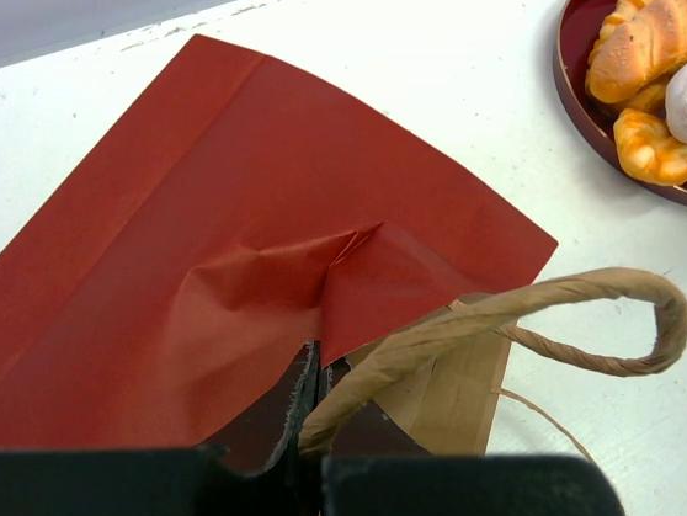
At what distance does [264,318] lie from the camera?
269 millimetres

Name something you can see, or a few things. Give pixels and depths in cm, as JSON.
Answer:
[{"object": "paper bag", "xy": [200, 241], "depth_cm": 30.4}]

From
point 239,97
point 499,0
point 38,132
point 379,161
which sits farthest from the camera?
point 499,0

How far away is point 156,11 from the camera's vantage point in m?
0.47

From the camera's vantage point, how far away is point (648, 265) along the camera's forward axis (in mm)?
399

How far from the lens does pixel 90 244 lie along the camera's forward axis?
316 mm

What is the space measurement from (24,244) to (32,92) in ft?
0.56

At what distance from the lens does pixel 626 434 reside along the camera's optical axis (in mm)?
342

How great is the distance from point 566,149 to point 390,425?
16.75 inches

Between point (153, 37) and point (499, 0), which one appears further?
point (499, 0)

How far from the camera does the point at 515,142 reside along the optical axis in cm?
43.7

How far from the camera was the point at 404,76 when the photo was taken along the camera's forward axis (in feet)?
1.50

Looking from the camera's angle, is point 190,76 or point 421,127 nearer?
point 190,76

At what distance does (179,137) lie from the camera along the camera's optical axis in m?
0.35

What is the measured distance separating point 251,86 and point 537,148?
0.852 ft

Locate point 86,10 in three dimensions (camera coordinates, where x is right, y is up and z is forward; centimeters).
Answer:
(-23.6, 22.8, 45.0)

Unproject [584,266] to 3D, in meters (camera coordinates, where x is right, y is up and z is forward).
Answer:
(0.202, -0.007, 0.395)

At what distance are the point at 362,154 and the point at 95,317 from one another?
0.20 meters
